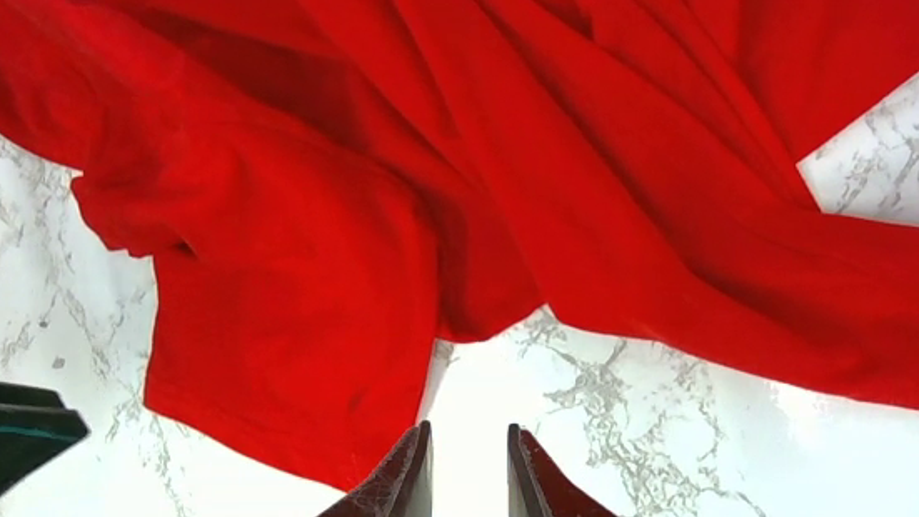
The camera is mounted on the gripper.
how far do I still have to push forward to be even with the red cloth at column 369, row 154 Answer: About 17.3 centimeters along the axis.
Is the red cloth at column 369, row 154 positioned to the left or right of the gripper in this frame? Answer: I'm going with left.
